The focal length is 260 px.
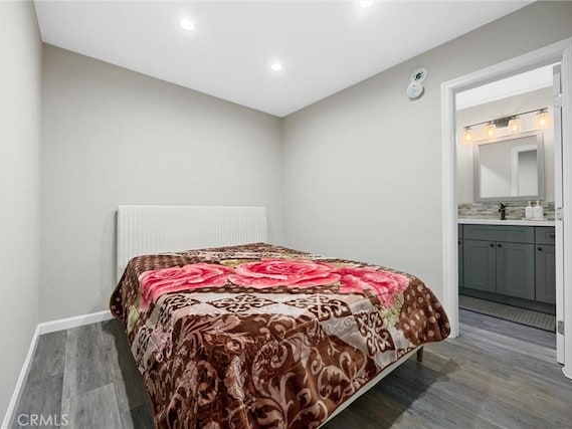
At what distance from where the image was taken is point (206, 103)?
3235mm

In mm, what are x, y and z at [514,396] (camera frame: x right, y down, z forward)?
(1264, 1008, 1447)

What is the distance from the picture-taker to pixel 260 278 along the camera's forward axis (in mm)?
1562

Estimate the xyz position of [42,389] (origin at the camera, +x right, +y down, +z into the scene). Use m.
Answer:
(-1.36, 0.98, 1.48)

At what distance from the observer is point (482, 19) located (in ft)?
6.49

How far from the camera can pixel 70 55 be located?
2393 millimetres

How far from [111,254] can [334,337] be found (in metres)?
2.41

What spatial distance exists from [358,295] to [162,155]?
256 centimetres

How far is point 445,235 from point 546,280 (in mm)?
1422

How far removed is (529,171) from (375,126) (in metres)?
2.15

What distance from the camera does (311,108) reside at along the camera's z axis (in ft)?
11.6

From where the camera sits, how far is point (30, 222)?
1806 mm

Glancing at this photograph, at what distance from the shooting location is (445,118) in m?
2.23

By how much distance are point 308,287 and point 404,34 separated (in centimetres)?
220

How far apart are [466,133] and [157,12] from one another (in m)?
3.93

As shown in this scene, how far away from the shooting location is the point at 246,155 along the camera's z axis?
3.63m

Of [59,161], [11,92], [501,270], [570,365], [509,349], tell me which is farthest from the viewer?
[501,270]

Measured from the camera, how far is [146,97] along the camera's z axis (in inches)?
110

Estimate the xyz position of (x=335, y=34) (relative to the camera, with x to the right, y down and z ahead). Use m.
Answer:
(0.41, -1.48, 2.16)

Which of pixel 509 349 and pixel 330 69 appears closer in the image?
pixel 509 349

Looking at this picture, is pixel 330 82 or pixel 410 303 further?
pixel 330 82

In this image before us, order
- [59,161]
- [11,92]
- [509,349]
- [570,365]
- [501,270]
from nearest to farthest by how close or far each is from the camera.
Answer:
[11,92] → [570,365] → [509,349] → [59,161] → [501,270]

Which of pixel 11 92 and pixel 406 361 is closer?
pixel 11 92
